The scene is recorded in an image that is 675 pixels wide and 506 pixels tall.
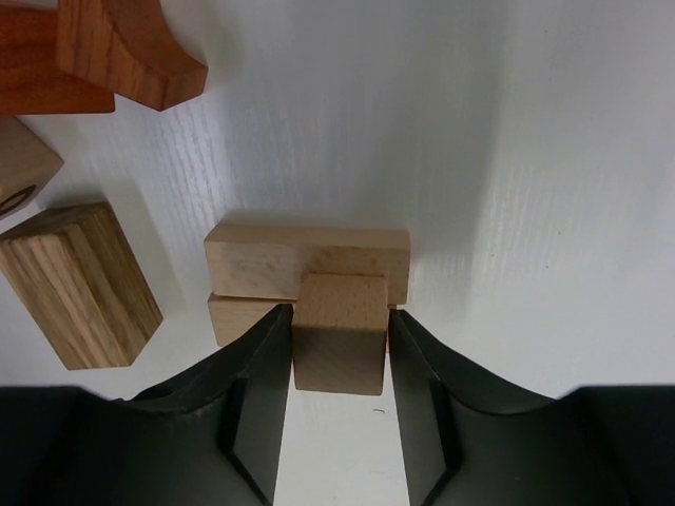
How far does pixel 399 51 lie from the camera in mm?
126

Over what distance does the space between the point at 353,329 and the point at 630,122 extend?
11.0 centimetres

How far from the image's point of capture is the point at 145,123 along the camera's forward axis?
0.144m

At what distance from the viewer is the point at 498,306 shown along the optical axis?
0.170 m

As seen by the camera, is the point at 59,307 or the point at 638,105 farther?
the point at 59,307

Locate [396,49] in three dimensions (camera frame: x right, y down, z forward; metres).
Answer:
(0.016, -0.064, 0.126)

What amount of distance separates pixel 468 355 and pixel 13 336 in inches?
8.58

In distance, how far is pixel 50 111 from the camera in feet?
0.428

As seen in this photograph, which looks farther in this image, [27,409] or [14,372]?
[14,372]

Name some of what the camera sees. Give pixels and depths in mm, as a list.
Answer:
- tower (306, 258): 151 mm
- pale cube (340, 353): 134 mm
- reddish arch (127, 47): 105 mm
- grainy tan block (79, 285): 145 mm

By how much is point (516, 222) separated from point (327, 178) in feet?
0.232

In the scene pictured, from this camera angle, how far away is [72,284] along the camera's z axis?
14.5 cm

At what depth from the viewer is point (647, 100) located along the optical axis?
127 mm

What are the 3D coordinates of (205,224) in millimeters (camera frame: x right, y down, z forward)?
(-55, -13, 162)

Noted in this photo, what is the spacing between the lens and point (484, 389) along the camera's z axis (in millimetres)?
75

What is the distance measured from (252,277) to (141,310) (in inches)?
2.18

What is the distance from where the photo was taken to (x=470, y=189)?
0.146 metres

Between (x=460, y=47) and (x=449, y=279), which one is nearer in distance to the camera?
(x=460, y=47)
